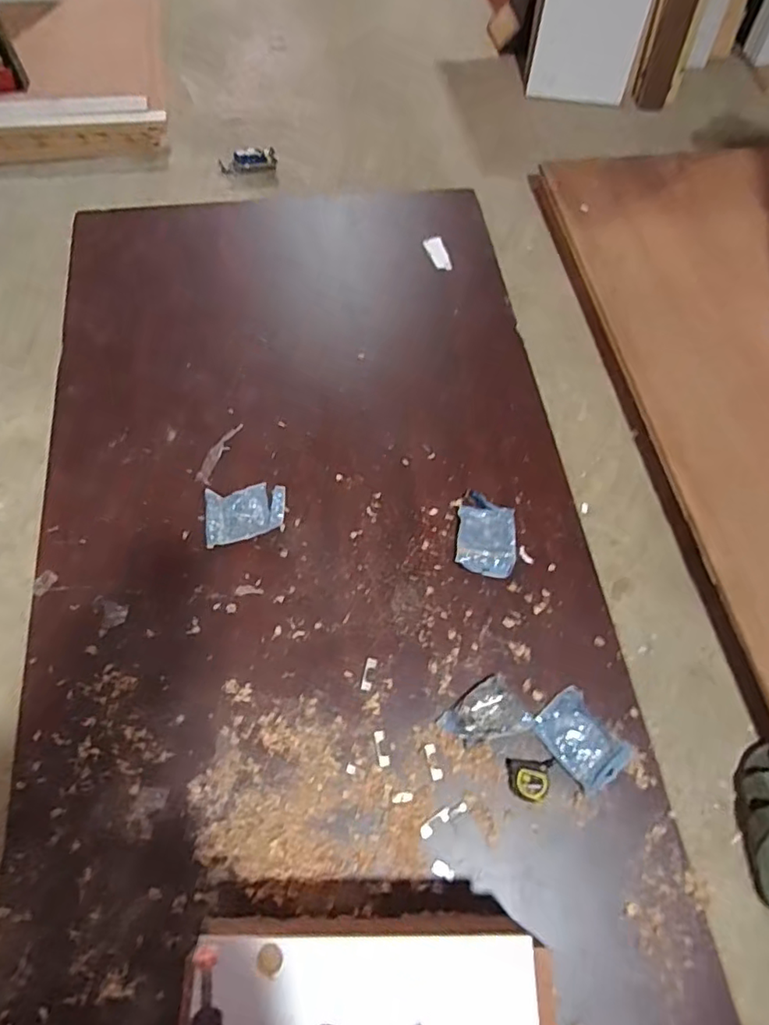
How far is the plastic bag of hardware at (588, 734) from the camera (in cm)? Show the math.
Endpoints: (547, 703), (616, 778)
Real size: about 20.3 cm
Apparent size = sqrt((616 - 547)^2 + (778 - 703)^2) = 102 px
Focal length: about 580 px
Depth = focal length * real size / apparent size = 580 * 20.3 / 102 = 115.4 cm
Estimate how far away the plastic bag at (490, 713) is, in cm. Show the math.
Endpoints: (442, 730), (505, 680)
Real size: about 16.1 cm
Apparent size = sqrt((505 - 442)^2 + (730 - 680)^2) = 80 px
Depth = focal length * real size / apparent size = 580 * 16.1 / 80 = 116.7 cm
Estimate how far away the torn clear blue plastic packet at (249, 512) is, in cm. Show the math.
Endpoints: (204, 516), (285, 516)
Real size: about 18.6 cm
Apparent size = 285 - 204 = 81 px
Depth = focal length * real size / apparent size = 580 * 18.6 / 81 = 133.2 cm
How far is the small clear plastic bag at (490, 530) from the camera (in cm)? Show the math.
Endpoints: (481, 494), (481, 576)
Real size: about 19.0 cm
Apparent size = 576 - 494 = 82 px
Depth = focal length * real size / apparent size = 580 * 19.0 / 82 = 134.4 cm
